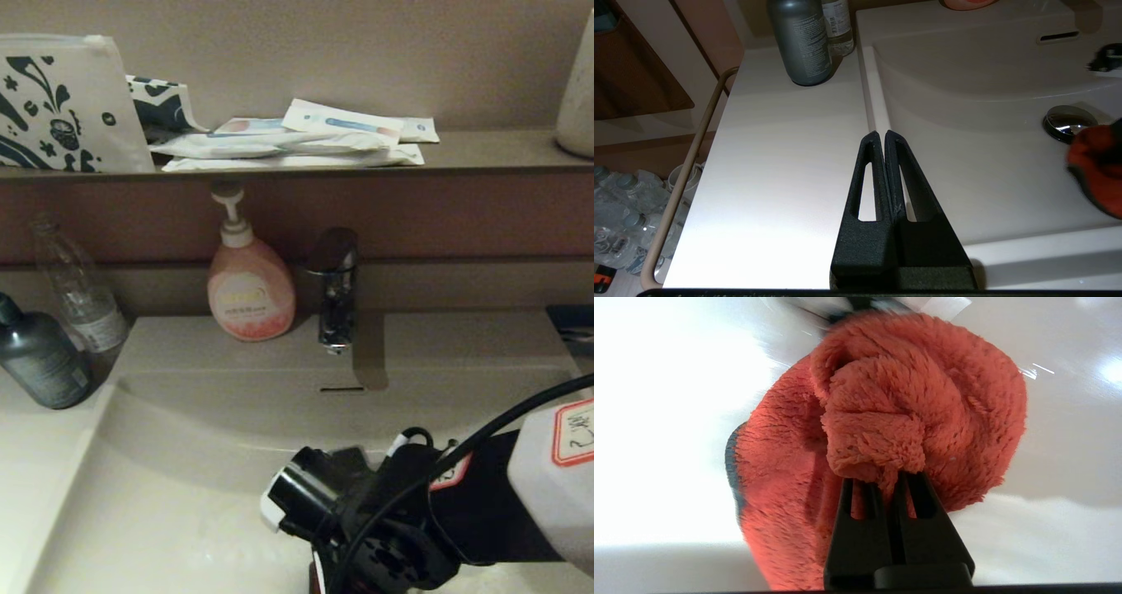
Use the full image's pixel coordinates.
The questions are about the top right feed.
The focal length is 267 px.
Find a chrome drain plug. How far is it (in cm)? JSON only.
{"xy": [1068, 121], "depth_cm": 40.1}
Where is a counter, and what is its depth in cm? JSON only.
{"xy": [779, 165], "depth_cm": 33.9}
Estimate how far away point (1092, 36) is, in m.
0.41
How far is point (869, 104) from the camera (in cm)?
33.5
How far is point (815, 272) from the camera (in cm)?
24.8
